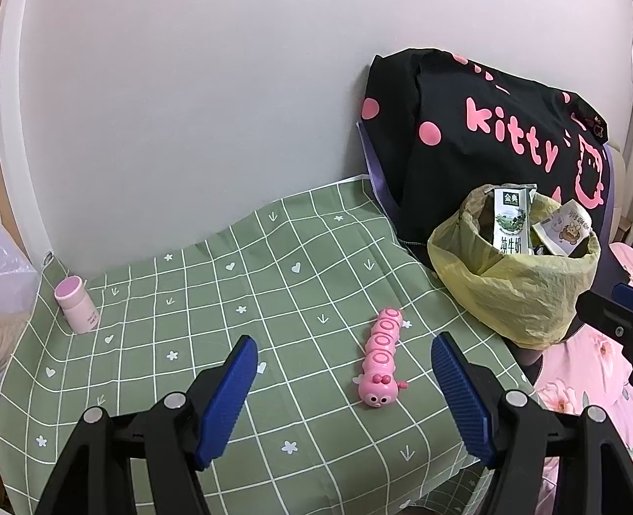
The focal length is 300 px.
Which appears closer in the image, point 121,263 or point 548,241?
point 548,241

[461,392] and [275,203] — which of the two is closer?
[461,392]

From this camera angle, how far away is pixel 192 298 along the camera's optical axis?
1.295 ft

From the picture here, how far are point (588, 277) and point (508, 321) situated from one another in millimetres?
119

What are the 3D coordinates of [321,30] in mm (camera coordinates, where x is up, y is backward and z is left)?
(339, -361, 1)

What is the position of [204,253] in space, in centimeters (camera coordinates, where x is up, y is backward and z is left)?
(0.8, -46.6, 18.1)

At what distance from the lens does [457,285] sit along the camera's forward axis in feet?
1.13

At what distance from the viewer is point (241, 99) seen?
0.39 meters

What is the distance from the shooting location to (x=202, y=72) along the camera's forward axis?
0.34 metres

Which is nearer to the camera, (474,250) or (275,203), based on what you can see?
(474,250)

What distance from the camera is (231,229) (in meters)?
0.48

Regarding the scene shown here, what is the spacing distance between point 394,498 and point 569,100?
38.34 inches

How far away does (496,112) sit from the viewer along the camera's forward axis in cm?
40.8

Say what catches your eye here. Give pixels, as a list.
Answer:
- bottle (77,305)

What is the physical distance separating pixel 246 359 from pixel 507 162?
20.06 inches

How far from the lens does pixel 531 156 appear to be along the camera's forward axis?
0.44 m

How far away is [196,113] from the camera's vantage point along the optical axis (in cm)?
37.1

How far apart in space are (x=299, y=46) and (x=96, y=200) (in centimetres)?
37.9
